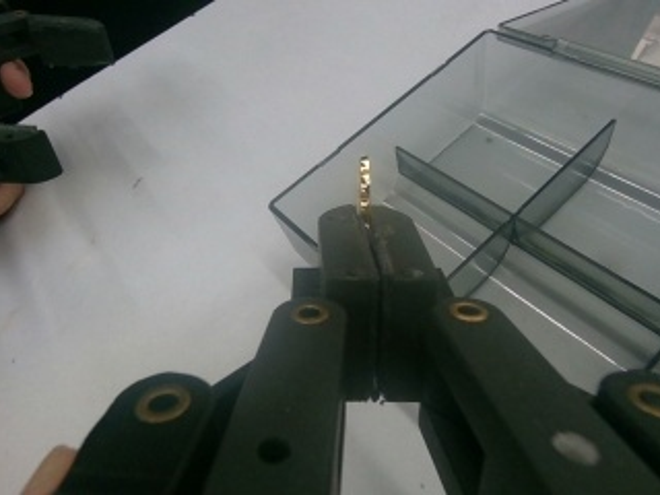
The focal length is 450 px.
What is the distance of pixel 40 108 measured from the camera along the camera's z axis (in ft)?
1.215

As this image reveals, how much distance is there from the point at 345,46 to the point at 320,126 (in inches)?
2.98

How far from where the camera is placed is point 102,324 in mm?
214

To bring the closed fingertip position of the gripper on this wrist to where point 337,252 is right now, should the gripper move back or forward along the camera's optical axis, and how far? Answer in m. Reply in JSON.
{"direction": "back", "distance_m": 0.022}

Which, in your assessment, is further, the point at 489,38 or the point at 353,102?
the point at 353,102

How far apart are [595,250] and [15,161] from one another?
234 millimetres

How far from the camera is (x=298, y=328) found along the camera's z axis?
2.73 inches

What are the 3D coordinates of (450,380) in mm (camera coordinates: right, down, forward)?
(18, 19, 65)

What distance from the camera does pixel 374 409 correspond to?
0.158m

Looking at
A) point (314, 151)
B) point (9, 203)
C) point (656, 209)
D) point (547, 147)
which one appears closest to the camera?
point (656, 209)

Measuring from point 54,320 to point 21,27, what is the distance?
160 mm

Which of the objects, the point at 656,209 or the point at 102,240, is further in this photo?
the point at 102,240

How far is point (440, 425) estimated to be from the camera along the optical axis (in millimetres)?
73

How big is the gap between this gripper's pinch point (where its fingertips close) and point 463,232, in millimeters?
88

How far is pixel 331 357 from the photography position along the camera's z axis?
0.063 meters

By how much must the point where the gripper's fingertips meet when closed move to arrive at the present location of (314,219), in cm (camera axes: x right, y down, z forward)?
(-1.5, -1.8, 6.7)

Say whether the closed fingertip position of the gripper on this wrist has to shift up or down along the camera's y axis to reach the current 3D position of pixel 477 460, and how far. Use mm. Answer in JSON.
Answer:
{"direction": "down", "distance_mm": 24}

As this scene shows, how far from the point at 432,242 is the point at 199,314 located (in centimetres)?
10.8

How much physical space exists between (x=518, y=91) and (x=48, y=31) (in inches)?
9.70

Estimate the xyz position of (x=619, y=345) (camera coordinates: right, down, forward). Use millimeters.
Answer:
(94, 32, 145)

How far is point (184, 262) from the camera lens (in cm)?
22.2

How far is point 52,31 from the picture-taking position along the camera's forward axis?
9.52 inches

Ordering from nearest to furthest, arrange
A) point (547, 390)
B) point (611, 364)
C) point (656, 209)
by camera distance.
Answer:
point (547, 390), point (611, 364), point (656, 209)

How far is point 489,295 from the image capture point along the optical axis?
0.169 metres

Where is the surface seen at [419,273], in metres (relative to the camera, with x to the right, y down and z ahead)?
(0.016, 0.005, 0.081)

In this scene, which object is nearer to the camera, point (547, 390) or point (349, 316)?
point (547, 390)

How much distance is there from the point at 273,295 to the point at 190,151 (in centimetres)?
12.5
